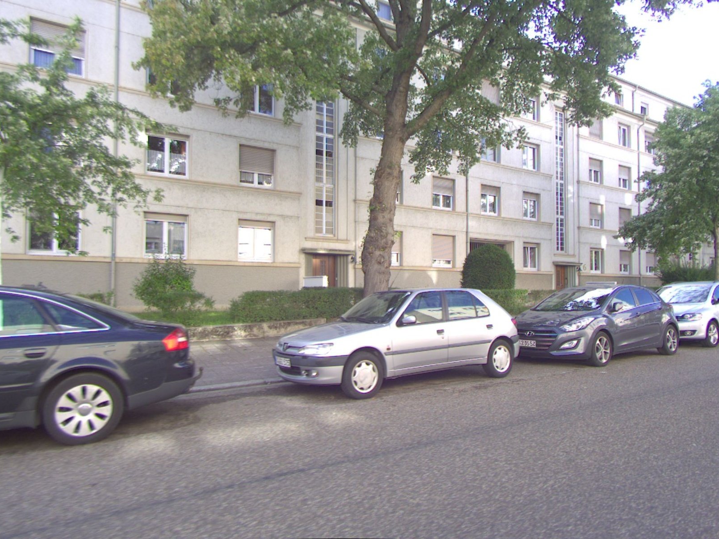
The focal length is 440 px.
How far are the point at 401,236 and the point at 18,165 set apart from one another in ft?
56.1

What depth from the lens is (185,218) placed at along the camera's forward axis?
1713 centimetres

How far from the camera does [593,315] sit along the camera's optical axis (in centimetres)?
798

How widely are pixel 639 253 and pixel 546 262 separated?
11153 mm

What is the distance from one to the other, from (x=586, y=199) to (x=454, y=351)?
2869 centimetres

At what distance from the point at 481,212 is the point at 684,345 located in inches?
634

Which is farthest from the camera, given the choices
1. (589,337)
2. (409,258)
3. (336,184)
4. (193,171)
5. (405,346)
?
(409,258)

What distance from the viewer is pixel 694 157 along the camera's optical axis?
782 inches

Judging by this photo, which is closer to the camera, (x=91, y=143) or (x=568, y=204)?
(x=91, y=143)

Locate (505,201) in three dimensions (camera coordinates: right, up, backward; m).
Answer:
(8.70, 3.87, -26.67)

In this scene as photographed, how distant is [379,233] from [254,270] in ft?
27.4

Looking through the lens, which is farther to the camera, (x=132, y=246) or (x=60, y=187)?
(x=132, y=246)

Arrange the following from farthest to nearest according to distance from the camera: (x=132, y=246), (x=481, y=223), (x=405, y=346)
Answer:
(x=481, y=223) → (x=132, y=246) → (x=405, y=346)

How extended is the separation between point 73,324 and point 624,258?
122ft

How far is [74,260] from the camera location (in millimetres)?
15083

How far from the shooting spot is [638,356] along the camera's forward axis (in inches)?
336

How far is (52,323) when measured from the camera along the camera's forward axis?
3948 millimetres

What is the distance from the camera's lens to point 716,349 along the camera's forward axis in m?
9.44

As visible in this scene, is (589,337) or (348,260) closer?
(589,337)

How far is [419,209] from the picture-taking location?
76.0 ft

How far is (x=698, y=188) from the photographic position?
20.0m

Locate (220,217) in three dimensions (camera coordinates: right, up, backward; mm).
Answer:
(-5626, 2029, -17724)

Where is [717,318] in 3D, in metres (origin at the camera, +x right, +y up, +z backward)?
(8.80, -1.17, -11.14)
